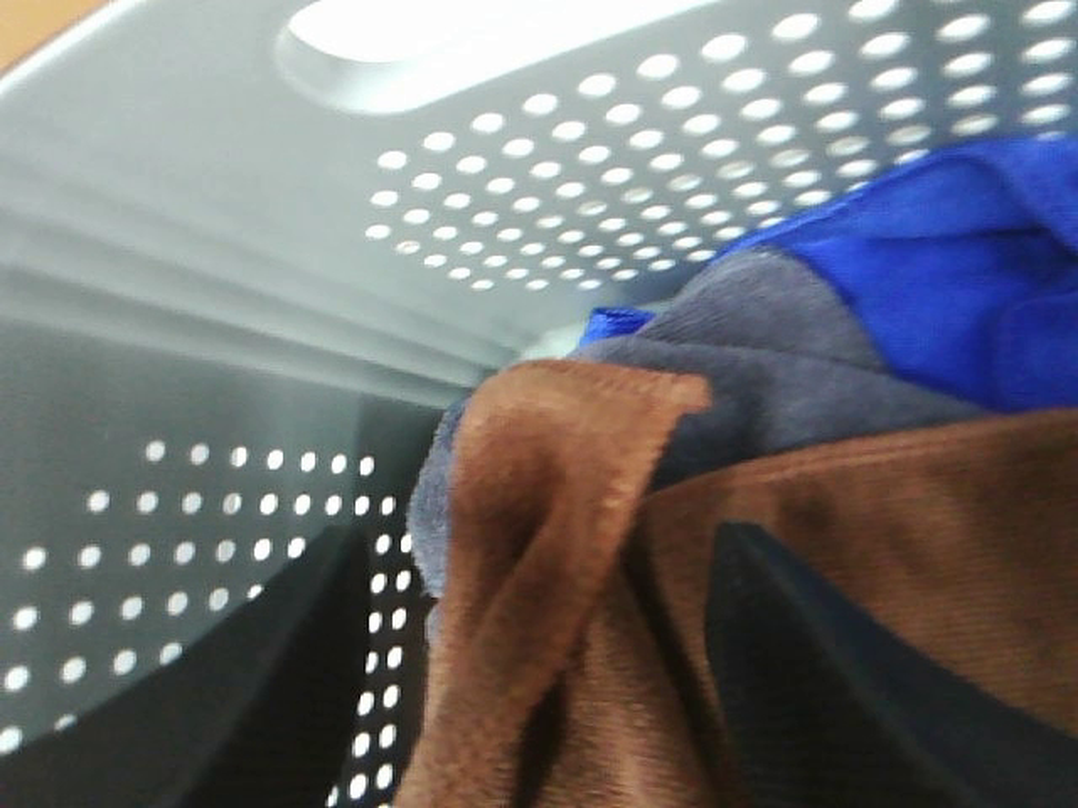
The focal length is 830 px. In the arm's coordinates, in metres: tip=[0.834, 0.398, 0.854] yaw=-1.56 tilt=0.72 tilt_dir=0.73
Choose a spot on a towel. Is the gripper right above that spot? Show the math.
Towel: pixel (556, 558)
Going straight down, the gripper lands at: (557, 581)
Error right in the picture ≈ -0.001 m
Error up in the picture ≈ 0.004 m
Picture right, in the arm's axes = (cos(yaw), sin(yaw)) = (cos(-1.56), sin(-1.56)) = (0.011, -1.000)
Picture up, in the arm's axes = (-sin(yaw), cos(yaw)) = (1.000, 0.011)
Move = error right × picture right + error up × picture up = -0.001 × (0.011, -1.000) + 0.004 × (1.000, 0.011) = (0.004, 0.001) m
Target = tip + move = (0.834, 0.398) + (0.004, 0.001) = (0.838, 0.399) m
Distance to move = √(0.004² + 0.001²) = 0.004 m
Lined up (within 0.02 m)? 0.004 < 0.02, so yes
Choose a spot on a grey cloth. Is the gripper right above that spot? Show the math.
Grey cloth: pixel (758, 337)
Going straight down, the gripper lands at: (557, 581)
Error right in the picture ≈ 0.017 m
Error up in the picture ≈ 0.048 m
Picture right, in the arm's axes = (cos(yaw), sin(yaw)) = (cos(-1.56), sin(-1.56)) = (0.011, -1.000)
Picture up, in the arm's axes = (-sin(yaw), cos(yaw)) = (1.000, 0.011)
Move = error right × picture right + error up × picture up = 0.017 × (0.011, -1.000) + 0.048 × (1.000, 0.011) = (0.048, -0.016) m
Target = tip + move = (0.834, 0.398) + (0.048, -0.016) = (0.882, 0.382) m
Distance to move = √(0.048² + (-0.016)²) = 0.051 m
Lined up (within 0.02 m)? 0.051 ≥ 0.02, so no
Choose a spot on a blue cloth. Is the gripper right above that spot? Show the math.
Blue cloth: pixel (944, 271)
Going straight down, the gripper lands at: (557, 581)
Error right in the picture ≈ 0.053 m
Error up in the picture ≈ 0.058 m
Picture right, in the arm's axes = (cos(yaw), sin(yaw)) = (cos(-1.56), sin(-1.56)) = (0.011, -1.000)
Picture up, in the arm's axes = (-sin(yaw), cos(yaw)) = (1.000, 0.011)
Move = error right × picture right + error up × picture up = 0.053 × (0.011, -1.000) + 0.058 × (1.000, 0.011) = (0.059, -0.052) m
Target = tip + move = (0.834, 0.398) + (0.059, -0.052) = (0.893, 0.346) m
Distance to move = √(0.059² + (-0.052)²) = 0.079 m
Lined up (within 0.02 m)? 0.079 ≥ 0.02, so no
